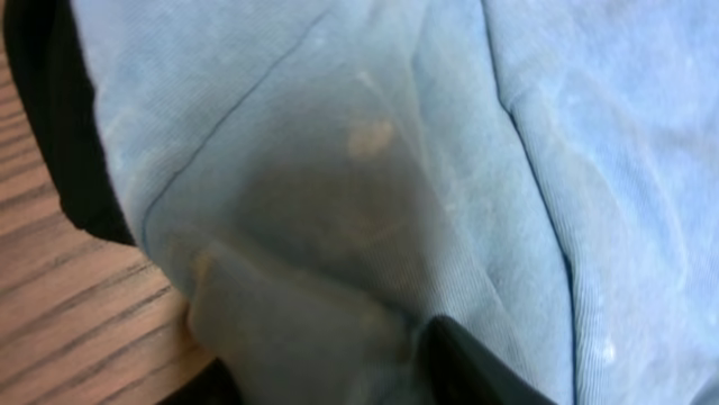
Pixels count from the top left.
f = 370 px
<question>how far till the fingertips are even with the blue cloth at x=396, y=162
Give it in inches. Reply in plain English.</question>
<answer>I'd say 0.6 inches.</answer>
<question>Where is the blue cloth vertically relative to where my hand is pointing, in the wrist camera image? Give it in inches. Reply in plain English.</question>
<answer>Approximately 1.7 inches up.</answer>
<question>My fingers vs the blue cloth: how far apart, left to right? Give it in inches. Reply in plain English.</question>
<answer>Best guess: 0.4 inches to the right.</answer>
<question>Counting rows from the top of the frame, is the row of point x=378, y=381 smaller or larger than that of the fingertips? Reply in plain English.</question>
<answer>The row number is larger for point x=378, y=381.</answer>
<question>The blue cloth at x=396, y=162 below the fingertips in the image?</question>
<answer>No.</answer>
